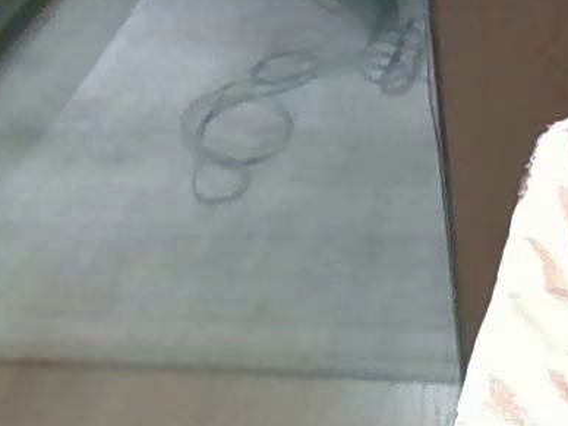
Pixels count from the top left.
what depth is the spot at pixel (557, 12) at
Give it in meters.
0.422

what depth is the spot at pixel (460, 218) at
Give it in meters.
0.532

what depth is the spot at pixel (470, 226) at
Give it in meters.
0.530

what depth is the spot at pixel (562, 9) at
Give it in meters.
0.420

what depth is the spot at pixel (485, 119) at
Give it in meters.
0.473

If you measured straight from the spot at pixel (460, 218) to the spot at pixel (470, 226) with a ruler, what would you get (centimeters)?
0.7

